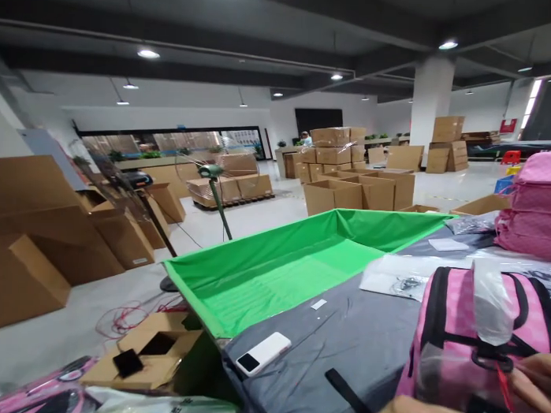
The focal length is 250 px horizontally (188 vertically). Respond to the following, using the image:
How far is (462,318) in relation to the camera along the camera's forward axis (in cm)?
25.1

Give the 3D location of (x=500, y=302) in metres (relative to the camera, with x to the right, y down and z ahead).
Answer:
(0.245, 0.140, 0.218)

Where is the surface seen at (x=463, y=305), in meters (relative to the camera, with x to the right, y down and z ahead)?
(0.242, 0.170, 0.266)

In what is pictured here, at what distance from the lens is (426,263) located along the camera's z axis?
0.995 metres

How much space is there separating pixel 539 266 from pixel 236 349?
4.142 feet

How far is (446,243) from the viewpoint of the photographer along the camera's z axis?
1154 millimetres

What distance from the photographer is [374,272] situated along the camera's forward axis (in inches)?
38.54

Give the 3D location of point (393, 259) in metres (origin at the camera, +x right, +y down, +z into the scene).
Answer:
(0.545, 0.328, 1.055)

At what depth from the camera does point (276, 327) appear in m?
0.756

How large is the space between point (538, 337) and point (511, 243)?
3.895 feet

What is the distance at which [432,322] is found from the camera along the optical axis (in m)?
0.269

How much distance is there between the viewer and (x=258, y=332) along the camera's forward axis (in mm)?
751

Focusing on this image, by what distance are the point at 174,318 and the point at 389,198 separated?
2.735m

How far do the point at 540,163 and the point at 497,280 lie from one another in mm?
1005

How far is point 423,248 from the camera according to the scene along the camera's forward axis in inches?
45.08

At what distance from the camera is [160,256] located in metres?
3.190
